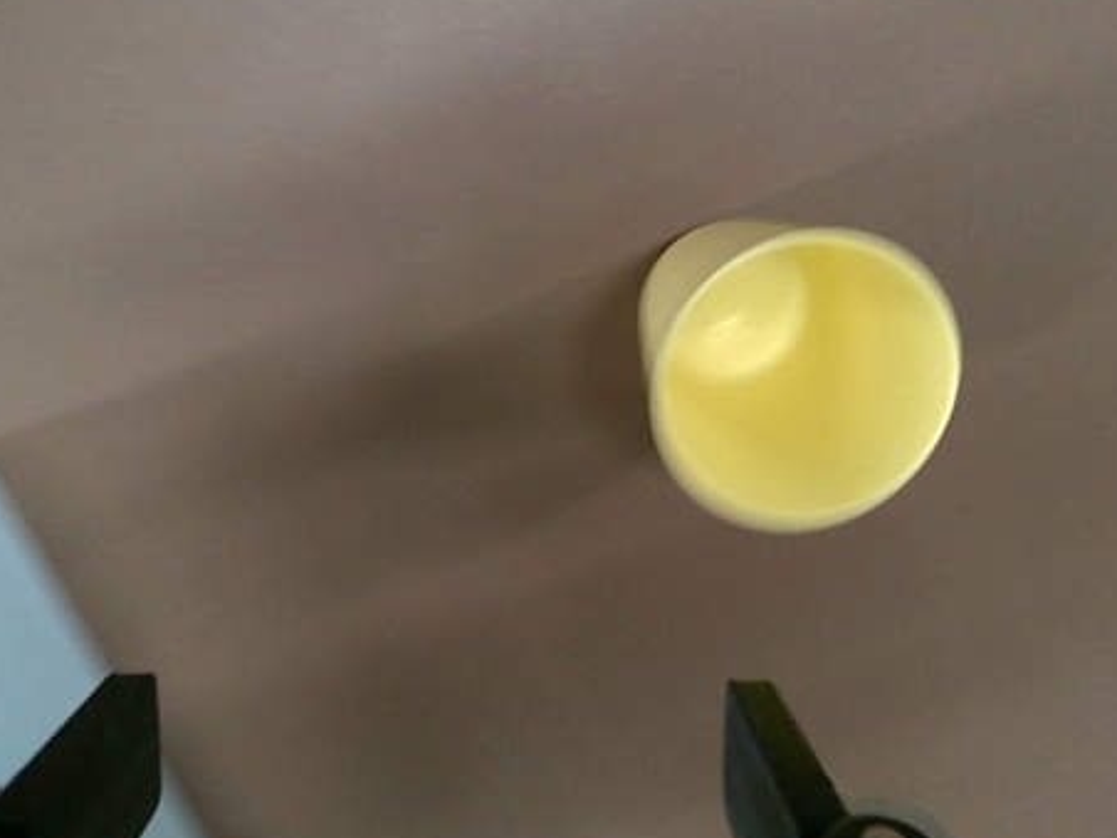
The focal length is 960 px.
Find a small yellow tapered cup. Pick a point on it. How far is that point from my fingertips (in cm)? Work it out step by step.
Where the fingertips would meet: at (446, 694), depth ≈ 16.4 cm
Small yellow tapered cup: at (799, 344), depth ≈ 31.6 cm
Forward = object depth − fingertip depth = 31.6 − 16.4 = 15.2 cm
Right of the fingertips ≈ 10.7 cm
Down from the fingertips ≈ -5.8 cm
Straight-line distance = √(forward² + right² + down²) = √(15.2² + 10.7² + (-5.8)²) = 19.5 cm
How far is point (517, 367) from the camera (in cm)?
32.7
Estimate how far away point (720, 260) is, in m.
0.250
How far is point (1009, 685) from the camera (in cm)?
37.4
